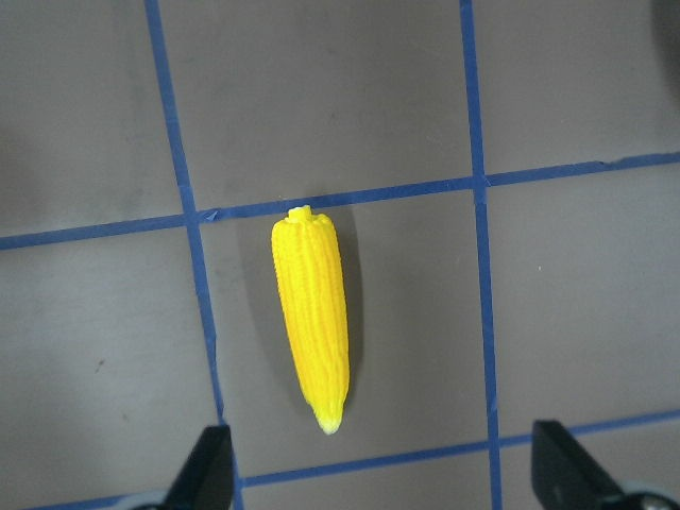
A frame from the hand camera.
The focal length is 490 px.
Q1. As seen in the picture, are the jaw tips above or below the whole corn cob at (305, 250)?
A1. below

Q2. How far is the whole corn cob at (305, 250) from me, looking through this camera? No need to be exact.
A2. approximately 361 mm

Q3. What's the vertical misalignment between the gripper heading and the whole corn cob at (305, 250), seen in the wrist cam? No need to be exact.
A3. up by 41 mm

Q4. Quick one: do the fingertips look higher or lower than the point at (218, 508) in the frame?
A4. higher

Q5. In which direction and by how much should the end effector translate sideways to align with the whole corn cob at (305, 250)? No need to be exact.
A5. left by 41 mm

